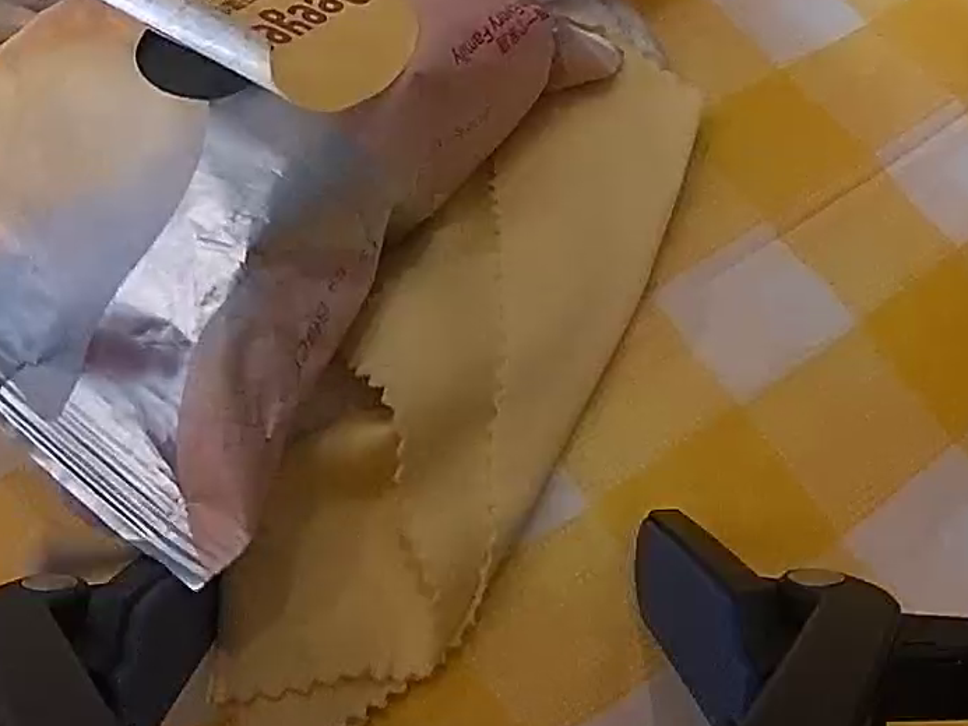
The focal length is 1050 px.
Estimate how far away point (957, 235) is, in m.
0.188
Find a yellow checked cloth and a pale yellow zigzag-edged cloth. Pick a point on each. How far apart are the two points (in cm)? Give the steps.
Yellow checked cloth: pixel (873, 365), depth ≈ 17.4 cm
Pale yellow zigzag-edged cloth: pixel (485, 332), depth ≈ 16.5 cm
Offset in the image plane ≈ 7.0 cm
Depth offset = 17.4 - 16.5 = 0.9 cm
Distance = √(offset in the image plane² + depth offset²) = √(7.0² + 0.9²) = 7.1 cm
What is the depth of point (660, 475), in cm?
16.4
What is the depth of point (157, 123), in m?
0.138
